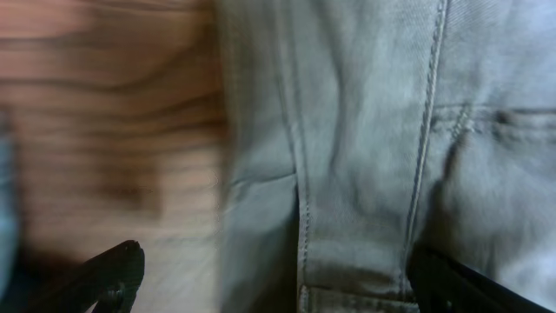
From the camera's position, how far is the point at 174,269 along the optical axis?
4.74 inches

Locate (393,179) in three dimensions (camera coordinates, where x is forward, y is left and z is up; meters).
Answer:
(0.112, -0.045, -0.009)

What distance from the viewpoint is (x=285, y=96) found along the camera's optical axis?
0.343 feet

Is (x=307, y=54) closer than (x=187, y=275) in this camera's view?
Yes

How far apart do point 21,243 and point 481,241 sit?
7.24 inches

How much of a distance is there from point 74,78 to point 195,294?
0.099 meters

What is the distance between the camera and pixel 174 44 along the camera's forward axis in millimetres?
96

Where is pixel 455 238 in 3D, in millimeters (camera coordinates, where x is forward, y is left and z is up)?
(116, -73, -34)

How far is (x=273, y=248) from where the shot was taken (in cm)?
12.2

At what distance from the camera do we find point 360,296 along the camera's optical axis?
12.5 cm

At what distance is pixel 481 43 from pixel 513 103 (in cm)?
2.6

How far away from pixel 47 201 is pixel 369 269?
0.132 meters

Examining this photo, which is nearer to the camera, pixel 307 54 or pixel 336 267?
pixel 307 54

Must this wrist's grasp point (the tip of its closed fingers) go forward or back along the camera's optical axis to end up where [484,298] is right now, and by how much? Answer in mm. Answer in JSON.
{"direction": "back", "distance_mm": 32}

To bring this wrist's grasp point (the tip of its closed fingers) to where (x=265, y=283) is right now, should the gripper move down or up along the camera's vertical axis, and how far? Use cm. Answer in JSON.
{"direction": "down", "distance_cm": 2.3}

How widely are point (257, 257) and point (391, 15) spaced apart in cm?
10.8

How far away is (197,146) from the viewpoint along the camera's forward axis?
0.107 meters

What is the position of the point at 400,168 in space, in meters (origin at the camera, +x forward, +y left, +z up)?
(0.111, -0.047, -0.004)

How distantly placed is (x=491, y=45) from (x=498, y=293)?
0.278 feet

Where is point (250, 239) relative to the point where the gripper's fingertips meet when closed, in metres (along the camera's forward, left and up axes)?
(0.025, 0.011, -0.001)

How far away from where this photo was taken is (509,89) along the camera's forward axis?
0.341 feet

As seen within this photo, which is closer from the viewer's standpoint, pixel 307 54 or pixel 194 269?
pixel 307 54

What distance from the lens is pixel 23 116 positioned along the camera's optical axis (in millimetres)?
97

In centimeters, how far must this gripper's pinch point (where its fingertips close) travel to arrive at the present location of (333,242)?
3.3

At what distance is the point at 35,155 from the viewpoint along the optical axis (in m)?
0.101
